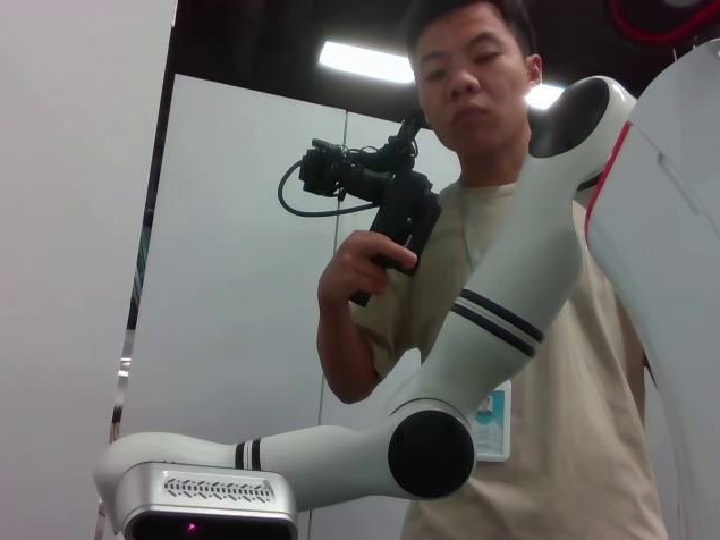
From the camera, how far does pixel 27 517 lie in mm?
747

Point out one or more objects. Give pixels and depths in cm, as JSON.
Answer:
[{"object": "person", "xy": [586, 385], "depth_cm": 74.6}]

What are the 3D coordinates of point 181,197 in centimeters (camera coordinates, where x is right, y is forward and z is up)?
(-33.1, 128.3, 13.4)

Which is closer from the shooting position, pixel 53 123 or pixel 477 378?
pixel 477 378

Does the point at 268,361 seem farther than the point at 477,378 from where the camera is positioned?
Yes

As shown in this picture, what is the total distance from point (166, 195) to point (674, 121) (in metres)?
1.066

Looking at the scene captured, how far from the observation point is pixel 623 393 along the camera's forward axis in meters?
0.754

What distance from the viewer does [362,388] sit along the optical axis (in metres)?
0.879

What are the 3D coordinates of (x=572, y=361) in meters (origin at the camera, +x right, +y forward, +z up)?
(0.227, 0.746, -0.098)

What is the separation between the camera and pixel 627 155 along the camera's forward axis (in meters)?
0.378

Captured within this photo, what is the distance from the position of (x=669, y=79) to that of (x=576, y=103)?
13.0 cm

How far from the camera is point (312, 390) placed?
124.1 centimetres

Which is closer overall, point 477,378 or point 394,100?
point 477,378

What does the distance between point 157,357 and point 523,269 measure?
813mm

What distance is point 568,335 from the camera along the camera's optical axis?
0.750 meters

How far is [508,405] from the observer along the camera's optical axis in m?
0.753

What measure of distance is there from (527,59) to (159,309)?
2.394ft

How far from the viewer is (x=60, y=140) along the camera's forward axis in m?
0.825
